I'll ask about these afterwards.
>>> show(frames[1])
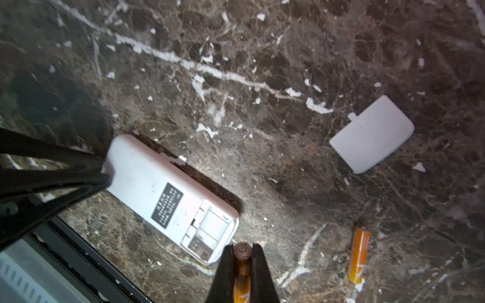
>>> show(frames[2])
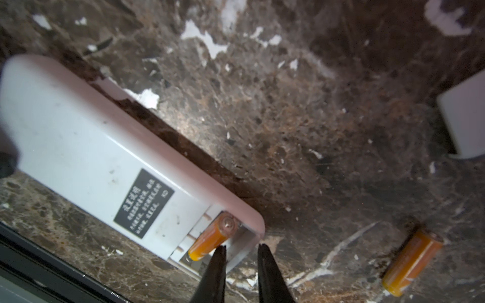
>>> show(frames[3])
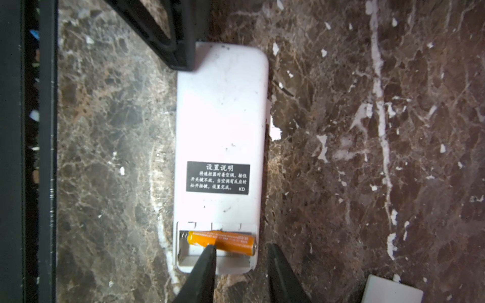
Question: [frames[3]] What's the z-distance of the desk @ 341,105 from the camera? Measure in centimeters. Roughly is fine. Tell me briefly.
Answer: I'd estimate 12 centimetres.

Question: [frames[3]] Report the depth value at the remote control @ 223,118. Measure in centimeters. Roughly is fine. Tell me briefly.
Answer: Estimated at 10 centimetres.

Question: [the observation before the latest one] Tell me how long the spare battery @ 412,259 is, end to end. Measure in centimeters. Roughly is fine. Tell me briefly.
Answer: Probably 4 centimetres.

